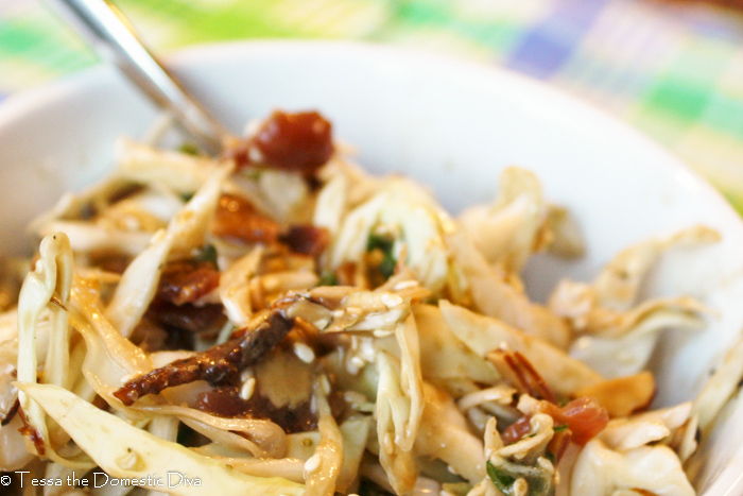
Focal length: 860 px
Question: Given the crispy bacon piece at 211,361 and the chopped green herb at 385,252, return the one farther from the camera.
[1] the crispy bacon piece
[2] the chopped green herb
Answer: [2] the chopped green herb

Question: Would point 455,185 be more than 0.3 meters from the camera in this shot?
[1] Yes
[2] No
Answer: [2] No

